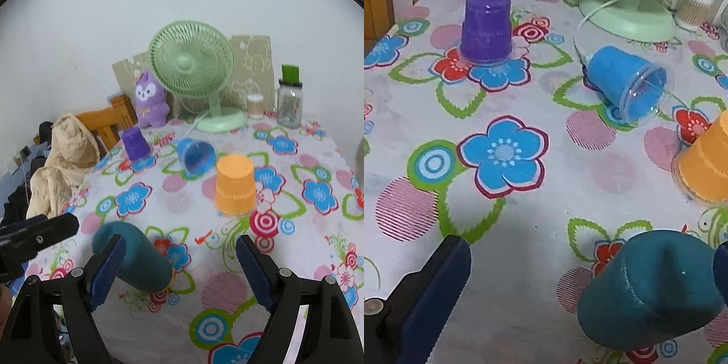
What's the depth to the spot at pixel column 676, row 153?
From the lens, the spot at pixel column 676, row 153 is about 340 mm away.
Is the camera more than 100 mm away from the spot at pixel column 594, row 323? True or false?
True.
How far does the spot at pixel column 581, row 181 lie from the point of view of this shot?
In camera coordinates, the spot at pixel column 581, row 181 has a depth of 304 mm.
